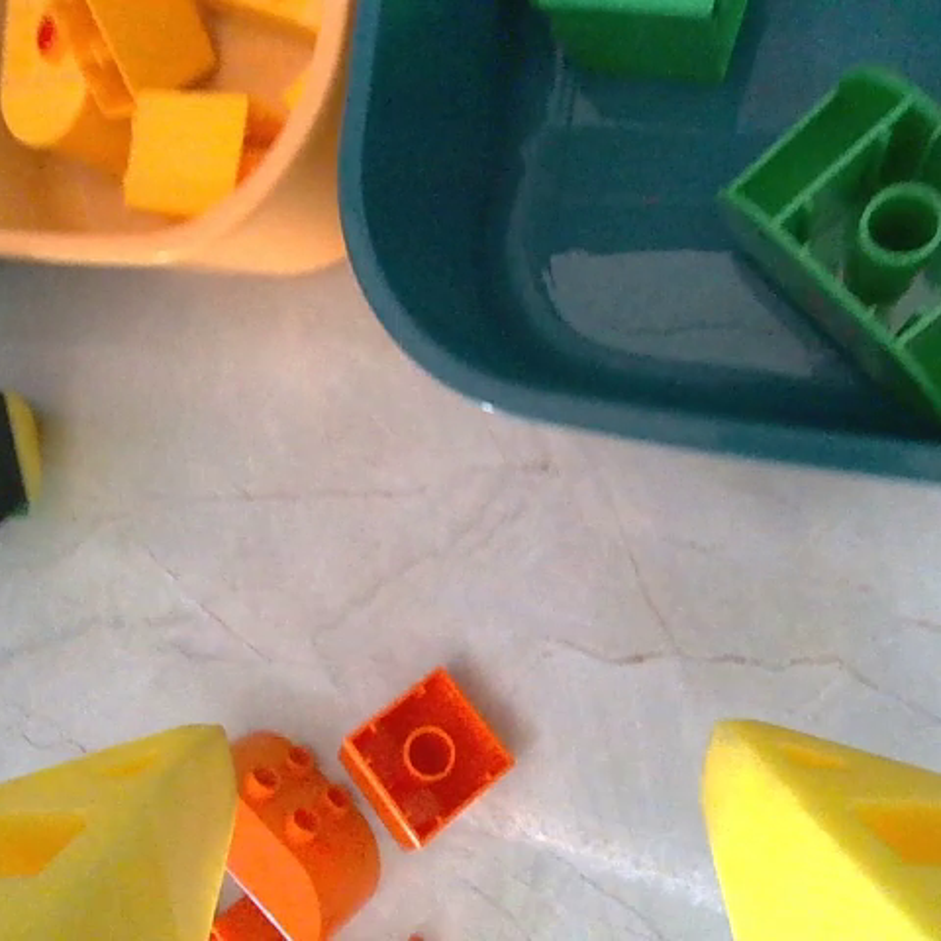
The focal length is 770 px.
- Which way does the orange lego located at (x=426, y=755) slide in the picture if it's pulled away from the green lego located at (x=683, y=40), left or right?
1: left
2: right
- 1: left
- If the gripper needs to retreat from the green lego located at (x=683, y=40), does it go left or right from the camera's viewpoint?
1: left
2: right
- 1: left
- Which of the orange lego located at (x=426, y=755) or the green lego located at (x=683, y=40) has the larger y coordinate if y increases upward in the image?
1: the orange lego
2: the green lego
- 2: the green lego
